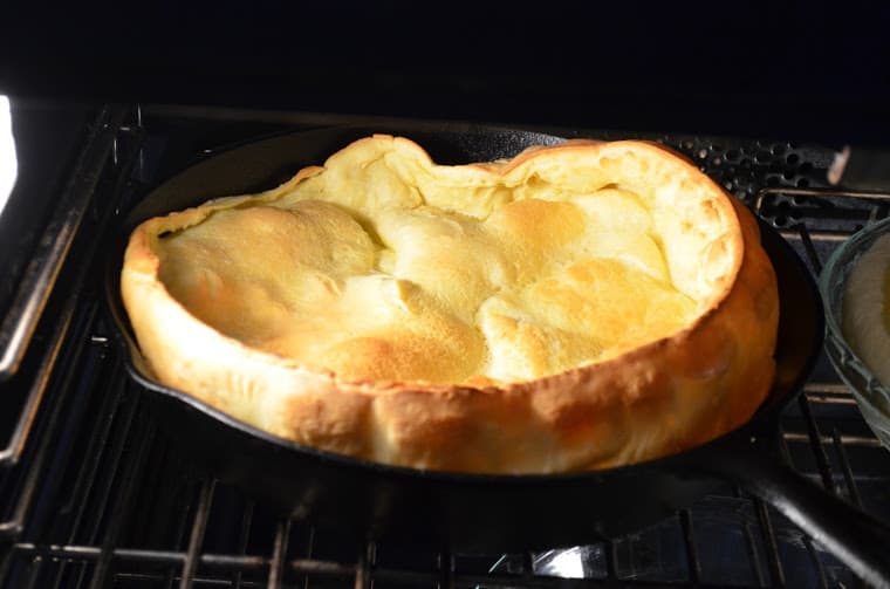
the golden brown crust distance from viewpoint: 55 cm
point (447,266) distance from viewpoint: 66 cm
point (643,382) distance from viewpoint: 56 cm
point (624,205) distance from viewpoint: 70 cm
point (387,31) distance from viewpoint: 41 cm
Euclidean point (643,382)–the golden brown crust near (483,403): 7 cm
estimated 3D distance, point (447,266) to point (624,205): 10 cm
